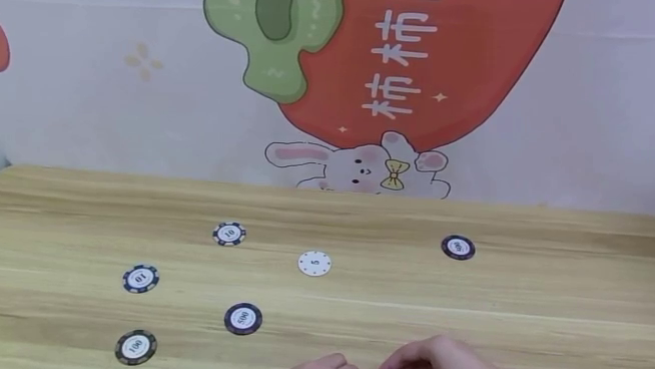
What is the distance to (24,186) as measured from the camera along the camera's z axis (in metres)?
0.602

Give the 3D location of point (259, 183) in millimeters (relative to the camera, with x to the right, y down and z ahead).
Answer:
(-92, -1, 635)

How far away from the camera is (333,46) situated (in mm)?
496

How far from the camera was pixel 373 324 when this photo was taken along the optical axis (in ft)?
1.625

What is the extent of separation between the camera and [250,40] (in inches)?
19.31

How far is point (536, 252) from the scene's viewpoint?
1.913 feet

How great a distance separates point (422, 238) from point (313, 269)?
0.146 meters

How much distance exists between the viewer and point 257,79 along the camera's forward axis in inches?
20.59

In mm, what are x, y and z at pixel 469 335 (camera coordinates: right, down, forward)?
(148, 176, 495)

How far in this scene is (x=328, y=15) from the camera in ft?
1.541

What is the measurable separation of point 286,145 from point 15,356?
38.3 centimetres

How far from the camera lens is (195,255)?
21.37 inches

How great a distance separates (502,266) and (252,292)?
295mm

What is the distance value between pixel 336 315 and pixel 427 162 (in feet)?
0.786

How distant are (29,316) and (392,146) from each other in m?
0.454

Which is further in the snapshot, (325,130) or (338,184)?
(338,184)

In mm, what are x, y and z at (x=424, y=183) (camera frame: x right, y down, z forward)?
(127, 0, 627)

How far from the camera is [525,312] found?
51.8 cm

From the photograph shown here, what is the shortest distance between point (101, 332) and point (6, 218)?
233mm

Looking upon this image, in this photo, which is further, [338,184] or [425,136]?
[338,184]
